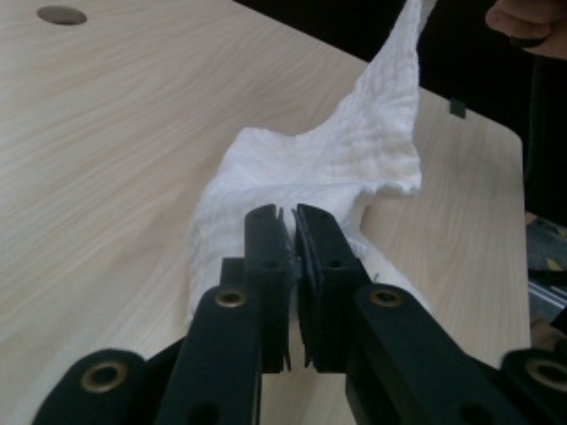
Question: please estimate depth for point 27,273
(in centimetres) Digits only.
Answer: 19.6

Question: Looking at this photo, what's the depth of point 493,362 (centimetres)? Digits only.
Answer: 25.3

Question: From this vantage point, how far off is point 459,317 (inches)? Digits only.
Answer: 10.6

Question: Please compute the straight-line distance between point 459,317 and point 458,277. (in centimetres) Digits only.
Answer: 3.8

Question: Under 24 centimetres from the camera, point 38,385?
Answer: Yes.

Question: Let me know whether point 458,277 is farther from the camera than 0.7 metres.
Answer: No.

